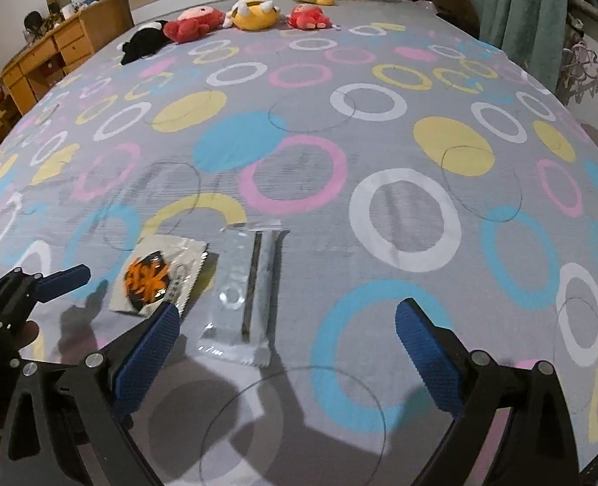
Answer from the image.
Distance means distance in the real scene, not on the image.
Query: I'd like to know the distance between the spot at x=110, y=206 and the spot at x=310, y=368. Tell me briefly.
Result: ~0.247 metres
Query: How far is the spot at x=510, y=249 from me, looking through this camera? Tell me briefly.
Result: That's 0.188 metres.
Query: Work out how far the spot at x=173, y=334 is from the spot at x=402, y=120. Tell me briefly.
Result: 0.321 metres
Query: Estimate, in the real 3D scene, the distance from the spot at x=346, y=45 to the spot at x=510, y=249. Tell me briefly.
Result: Best guess: 0.510 metres.
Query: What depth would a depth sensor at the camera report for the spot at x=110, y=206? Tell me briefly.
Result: Somewhere near 0.232 metres.
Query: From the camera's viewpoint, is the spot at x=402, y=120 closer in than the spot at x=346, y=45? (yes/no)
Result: Yes.
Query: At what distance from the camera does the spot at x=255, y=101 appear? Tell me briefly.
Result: It's roughly 0.321 metres from the lens.
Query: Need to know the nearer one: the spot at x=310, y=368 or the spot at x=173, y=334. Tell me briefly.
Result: The spot at x=173, y=334 is nearer.
